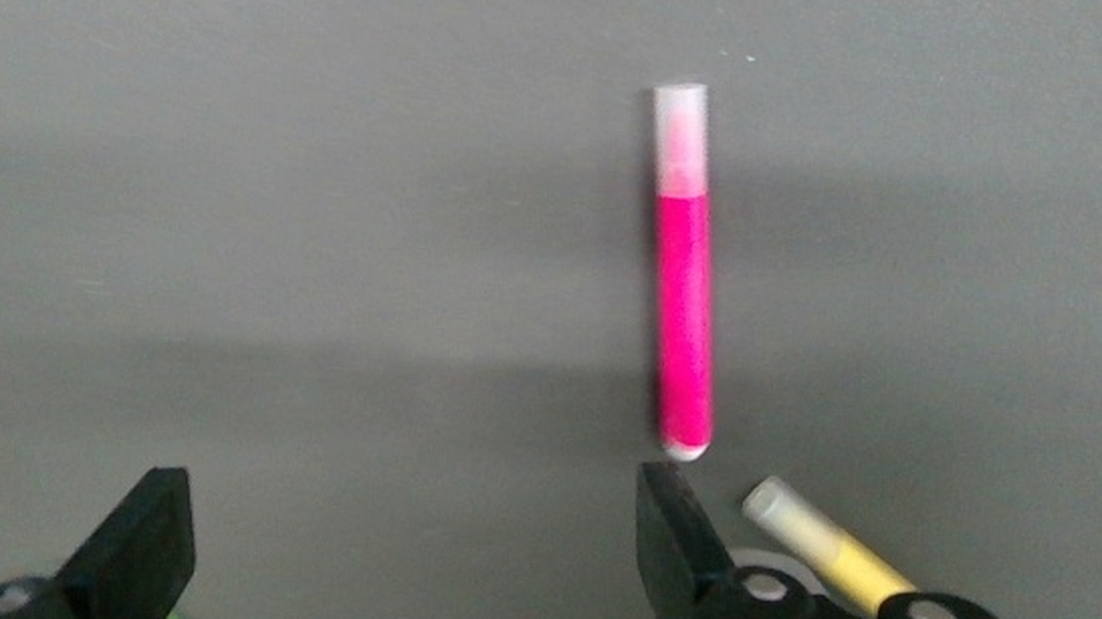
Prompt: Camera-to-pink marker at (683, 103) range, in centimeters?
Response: 25.5

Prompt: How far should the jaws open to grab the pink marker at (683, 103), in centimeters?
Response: 1.7

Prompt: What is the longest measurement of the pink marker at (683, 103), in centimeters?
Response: 13.7

